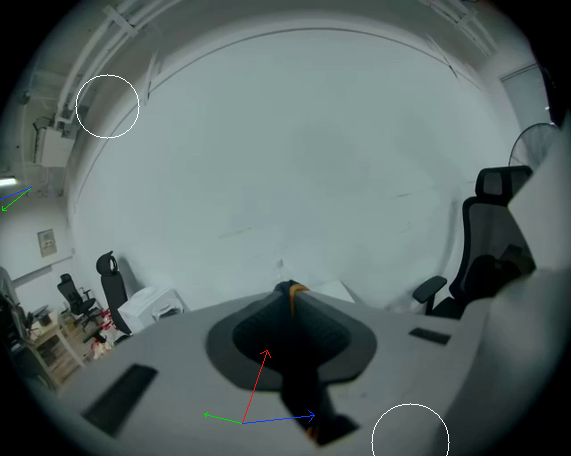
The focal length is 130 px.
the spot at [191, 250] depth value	22.5 inches
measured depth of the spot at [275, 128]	17.8 inches
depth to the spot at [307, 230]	20.4 inches
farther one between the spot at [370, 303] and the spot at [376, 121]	the spot at [370, 303]
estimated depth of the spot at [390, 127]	16.2 inches
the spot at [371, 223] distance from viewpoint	19.5 inches
